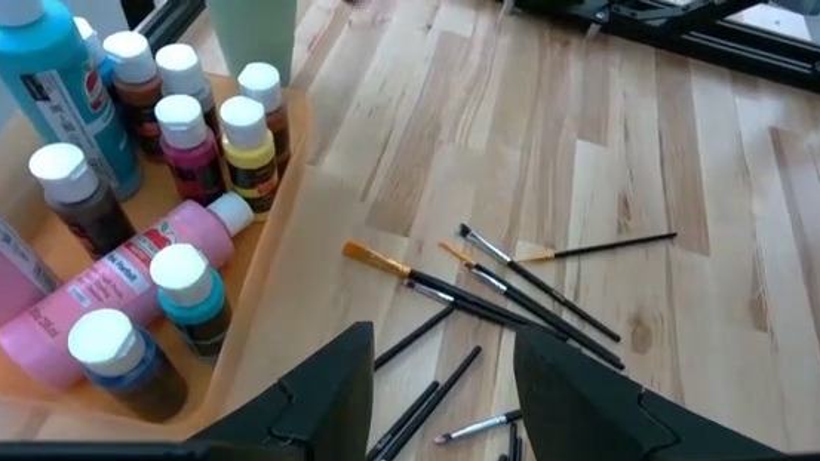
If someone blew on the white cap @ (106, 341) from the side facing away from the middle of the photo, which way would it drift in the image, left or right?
right
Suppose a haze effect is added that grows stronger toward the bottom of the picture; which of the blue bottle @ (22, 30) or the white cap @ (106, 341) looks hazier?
the white cap
